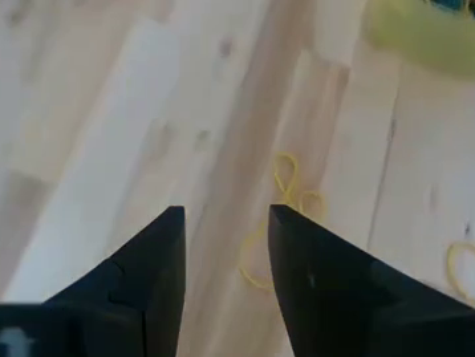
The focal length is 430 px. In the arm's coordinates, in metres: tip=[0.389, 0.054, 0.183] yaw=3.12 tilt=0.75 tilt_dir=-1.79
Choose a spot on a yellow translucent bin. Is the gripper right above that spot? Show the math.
Yellow translucent bin: pixel (465, 45)
Spot straight below the gripper: (158, 286)
Error right in the image ≈ 0.226 m
Error up in the image ≈ 0.174 m
Image right, in the arm's axes = (cos(yaw), sin(yaw)) = (cos(3.12), sin(3.12)) = (-1.000, 0.022)
Image up, in the arm's axes = (-sin(yaw), cos(yaw)) = (-0.022, -1.000)
Move = error right × image right + error up × image up = 0.226 × (-1.000, 0.022) + 0.174 × (-0.022, -1.000) = (-0.230, -0.169) m
New position = tip + move = (0.389, 0.054) + (-0.230, -0.169) = (0.159, -0.115) m
Distance to move = √((-0.230)² + (-0.169)²) = 0.285 m
Lined up (within 0.02 m)? 0.285 ≥ 0.02, so no
